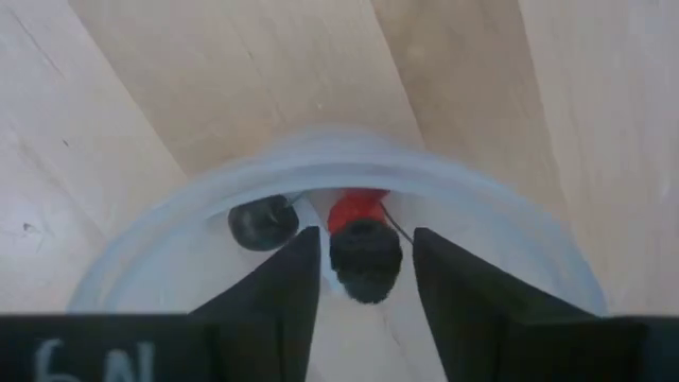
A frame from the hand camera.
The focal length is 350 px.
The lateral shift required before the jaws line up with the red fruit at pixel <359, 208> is 0.3 centimeters left.
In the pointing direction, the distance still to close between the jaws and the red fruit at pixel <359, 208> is 2.2 centimeters.
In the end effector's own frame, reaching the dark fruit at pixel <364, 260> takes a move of 0.3 centimeters left, 0.2 centimeters down and 0.4 centimeters back.
